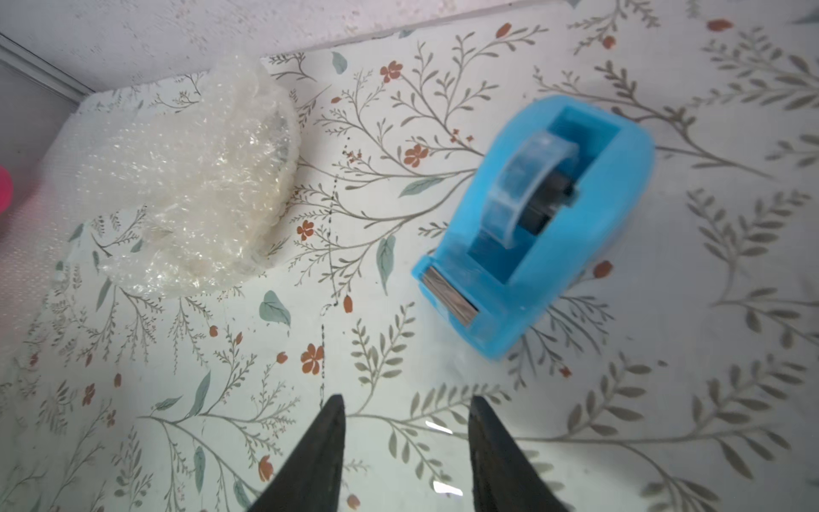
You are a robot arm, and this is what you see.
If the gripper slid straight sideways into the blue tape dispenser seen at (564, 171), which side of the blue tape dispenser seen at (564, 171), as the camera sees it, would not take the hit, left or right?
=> right
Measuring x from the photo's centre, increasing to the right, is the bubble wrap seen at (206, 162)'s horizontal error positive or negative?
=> negative
